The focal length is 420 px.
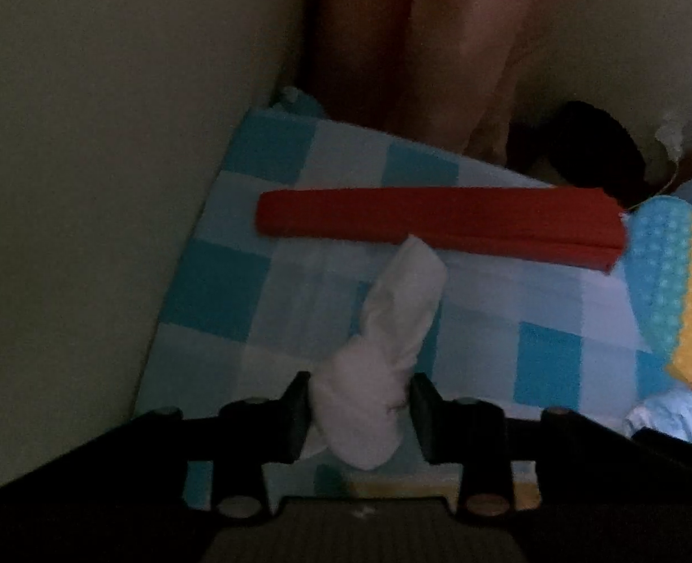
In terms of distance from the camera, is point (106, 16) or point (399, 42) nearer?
point (106, 16)

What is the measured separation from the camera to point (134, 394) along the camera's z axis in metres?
0.211

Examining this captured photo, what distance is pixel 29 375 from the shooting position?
11.2 centimetres

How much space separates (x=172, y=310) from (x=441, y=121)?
0.277m

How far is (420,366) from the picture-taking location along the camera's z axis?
240 mm

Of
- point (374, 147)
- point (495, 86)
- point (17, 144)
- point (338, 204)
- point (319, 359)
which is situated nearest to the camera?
point (17, 144)

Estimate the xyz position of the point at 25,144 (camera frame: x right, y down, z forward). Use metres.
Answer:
(-0.091, -0.038, 0.088)

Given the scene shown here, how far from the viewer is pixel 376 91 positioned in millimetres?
410

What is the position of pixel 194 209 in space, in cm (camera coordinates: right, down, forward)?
(-9.5, -4.5, 24.9)

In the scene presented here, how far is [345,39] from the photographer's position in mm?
369

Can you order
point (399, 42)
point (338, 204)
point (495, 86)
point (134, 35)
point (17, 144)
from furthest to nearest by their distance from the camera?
1. point (399, 42)
2. point (495, 86)
3. point (338, 204)
4. point (134, 35)
5. point (17, 144)

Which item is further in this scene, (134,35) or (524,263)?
(524,263)

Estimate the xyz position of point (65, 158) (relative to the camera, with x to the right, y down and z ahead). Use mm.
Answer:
(-91, -40, 110)

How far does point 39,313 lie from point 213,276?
133mm

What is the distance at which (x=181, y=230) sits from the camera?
237mm

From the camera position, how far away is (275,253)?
0.837 ft

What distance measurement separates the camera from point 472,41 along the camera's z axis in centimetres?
27.2

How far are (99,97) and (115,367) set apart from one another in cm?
12.7

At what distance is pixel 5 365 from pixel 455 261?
0.820 feet

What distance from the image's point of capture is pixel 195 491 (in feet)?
0.621

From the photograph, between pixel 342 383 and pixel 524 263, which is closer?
pixel 342 383

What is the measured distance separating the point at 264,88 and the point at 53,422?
288 millimetres

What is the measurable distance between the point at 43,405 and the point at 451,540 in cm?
14.6
